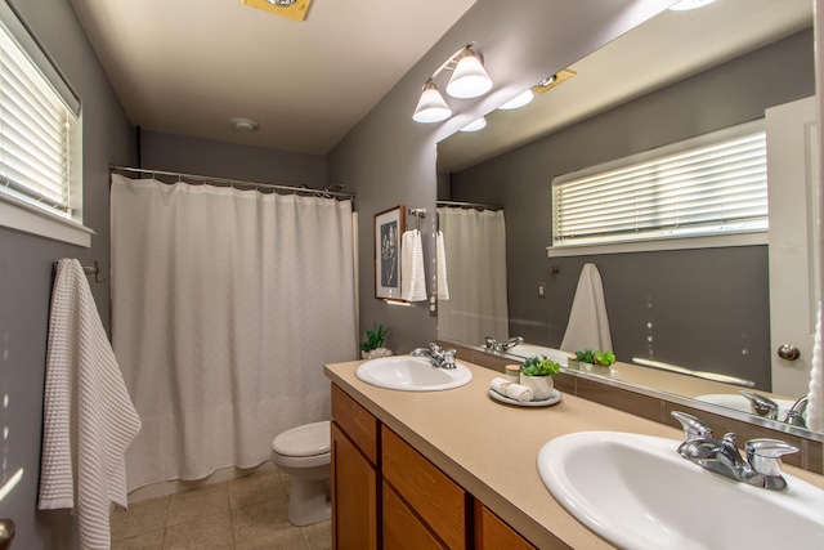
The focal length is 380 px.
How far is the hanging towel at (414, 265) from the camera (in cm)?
195.8
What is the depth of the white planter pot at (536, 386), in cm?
113.0
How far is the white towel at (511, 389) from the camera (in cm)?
113.2
